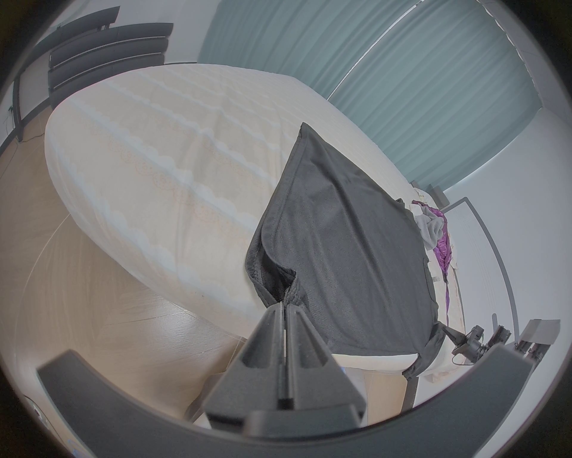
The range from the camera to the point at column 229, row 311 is 126 mm.
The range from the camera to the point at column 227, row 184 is 163 mm.
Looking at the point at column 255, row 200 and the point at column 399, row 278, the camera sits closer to the point at column 255, row 200.
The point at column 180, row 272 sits 114 mm from the camera.
